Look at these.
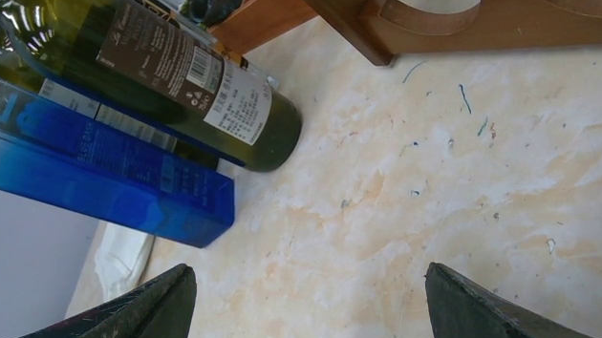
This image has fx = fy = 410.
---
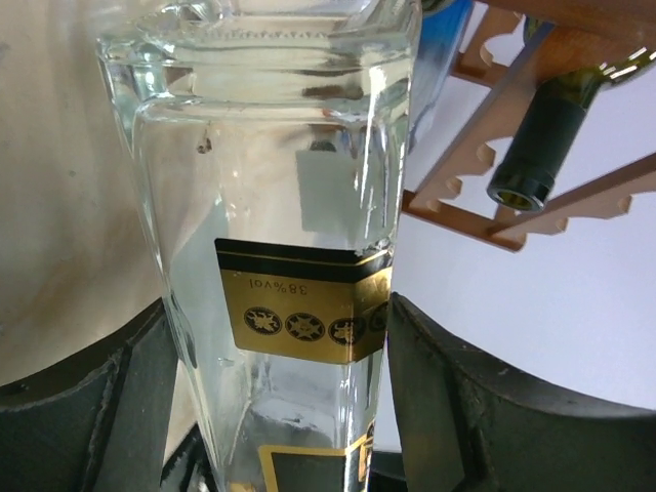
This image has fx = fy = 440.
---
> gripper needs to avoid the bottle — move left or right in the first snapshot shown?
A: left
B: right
B
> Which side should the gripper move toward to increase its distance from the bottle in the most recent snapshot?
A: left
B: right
A
